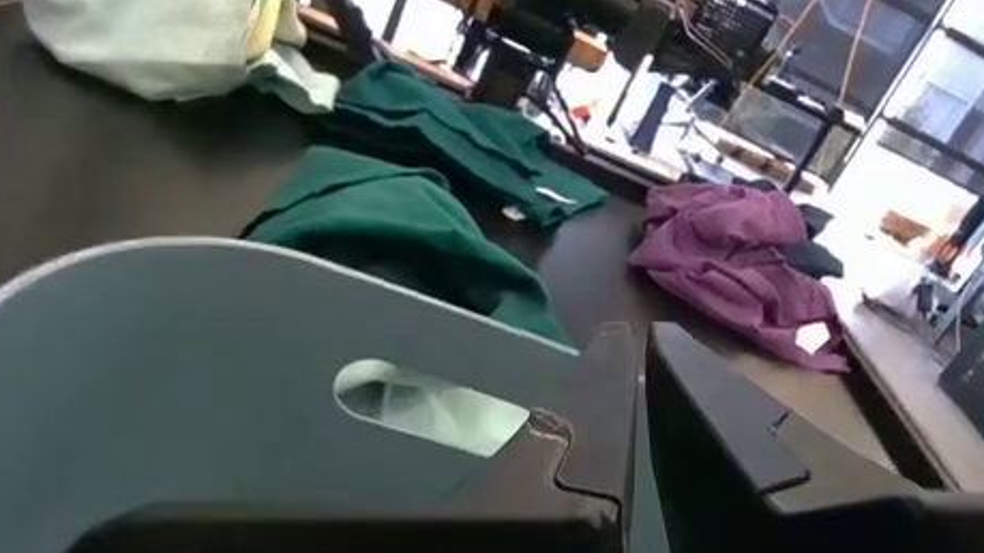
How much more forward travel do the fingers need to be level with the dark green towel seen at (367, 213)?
About 176 millimeters.
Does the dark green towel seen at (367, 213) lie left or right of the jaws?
Left.
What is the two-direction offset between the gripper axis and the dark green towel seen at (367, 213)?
Left: 102 millimeters / down: 32 millimeters.
